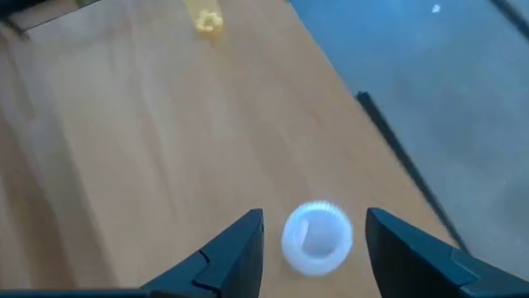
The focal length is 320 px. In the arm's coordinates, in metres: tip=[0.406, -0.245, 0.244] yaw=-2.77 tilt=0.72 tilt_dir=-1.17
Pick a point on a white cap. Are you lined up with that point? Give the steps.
White cap: pixel (317, 236)
Where the gripper would land, going straight down: (315, 237)
Error right in the image ≈ 0.000 m
Error up in the image ≈ 0.001 m
Image right, in the arm's axes = (cos(yaw), sin(yaw)) = (cos(-2.77), sin(-2.77)) = (-0.932, -0.363)
Image up, in the arm's axes = (-sin(yaw), cos(yaw)) = (0.363, -0.932)
Move = error right × image right + error up × image up = 0.000 × (-0.932, -0.363) + 0.001 × (0.363, -0.932) = (0.000, -0.001) m
Target = tip + move = (0.406, -0.245) + (0.000, -0.001) = (0.406, -0.246) m
Distance to move = √(0.000² + (-0.001)²) = 0.001 m
Lined up (within 0.02 m)? 0.001 < 0.02, so yes
